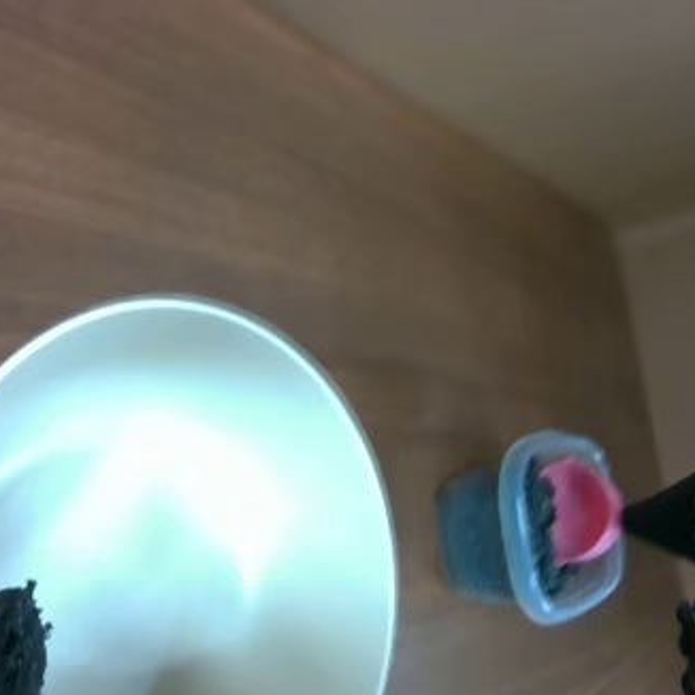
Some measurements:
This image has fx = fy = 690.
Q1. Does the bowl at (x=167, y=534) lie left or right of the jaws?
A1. Left, as far as I can tell.

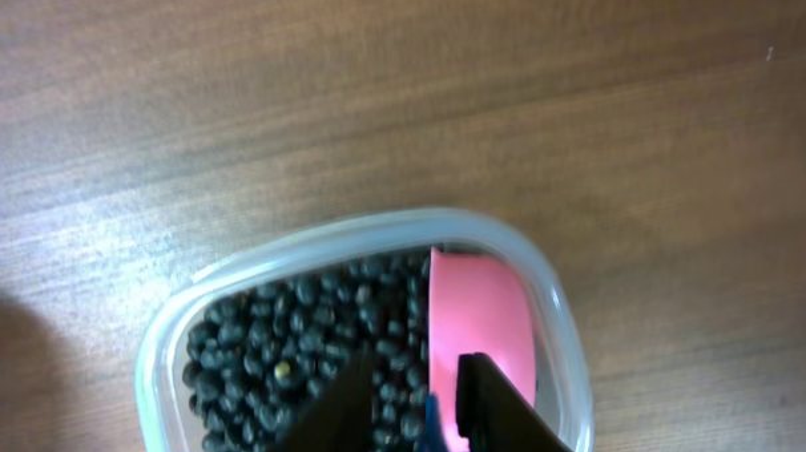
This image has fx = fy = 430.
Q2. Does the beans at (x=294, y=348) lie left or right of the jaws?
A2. Left, as far as I can tell.

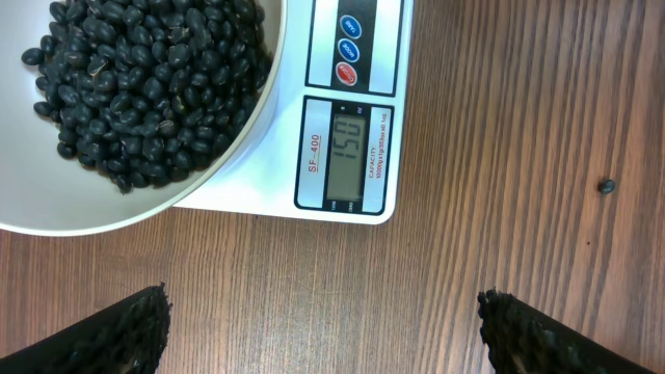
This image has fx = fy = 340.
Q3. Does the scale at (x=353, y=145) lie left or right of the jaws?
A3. Right, as far as I can tell.

